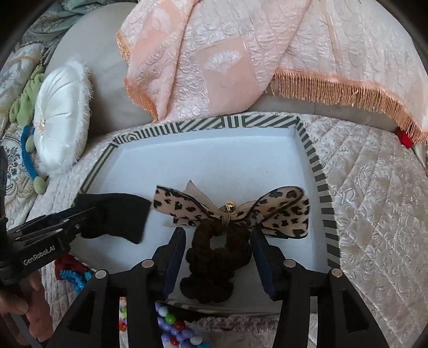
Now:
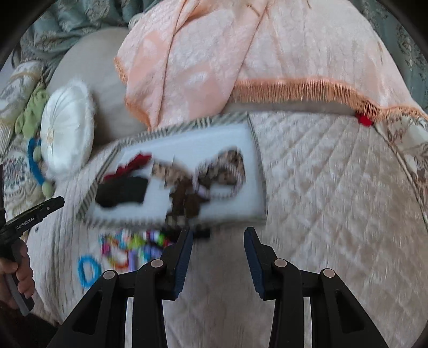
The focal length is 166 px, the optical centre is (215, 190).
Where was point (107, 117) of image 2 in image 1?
[106, 104]
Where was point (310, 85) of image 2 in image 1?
[365, 91]
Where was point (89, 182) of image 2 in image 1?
[79, 184]
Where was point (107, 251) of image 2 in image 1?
hidden
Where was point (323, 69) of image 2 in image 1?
[381, 75]
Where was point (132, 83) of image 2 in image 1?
[135, 61]
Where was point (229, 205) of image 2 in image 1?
hidden
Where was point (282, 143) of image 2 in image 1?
[337, 163]
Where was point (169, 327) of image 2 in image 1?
out of view
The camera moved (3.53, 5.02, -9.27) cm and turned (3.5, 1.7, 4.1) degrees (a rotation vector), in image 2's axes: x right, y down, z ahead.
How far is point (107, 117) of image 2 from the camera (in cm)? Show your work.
In image 1: (106, 104)
Lens distortion: too large to triangulate
Depth by eye ≈ 46.9 cm
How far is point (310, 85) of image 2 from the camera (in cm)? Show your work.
In image 1: (365, 91)
Lens distortion: too large to triangulate
Depth by eye ≈ 26.8 cm
